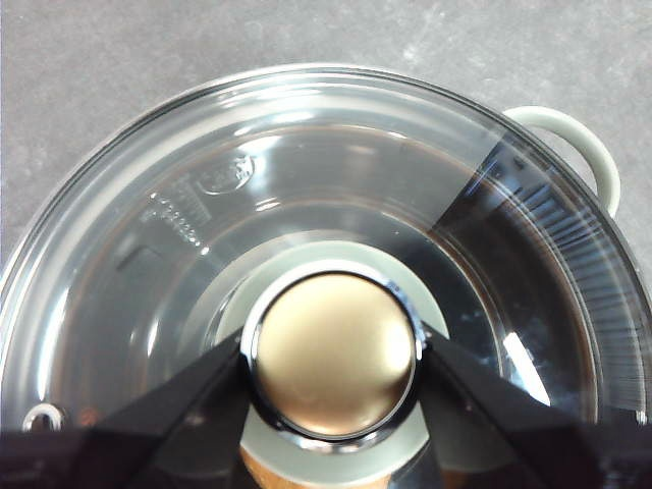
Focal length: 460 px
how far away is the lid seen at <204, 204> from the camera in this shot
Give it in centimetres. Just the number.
17.2
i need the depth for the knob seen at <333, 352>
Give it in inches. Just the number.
3.8
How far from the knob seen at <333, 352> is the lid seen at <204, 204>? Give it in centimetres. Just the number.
9.7
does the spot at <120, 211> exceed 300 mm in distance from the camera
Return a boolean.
False
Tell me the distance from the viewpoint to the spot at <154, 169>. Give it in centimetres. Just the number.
16.1
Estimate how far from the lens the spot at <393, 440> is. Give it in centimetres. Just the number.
10.3
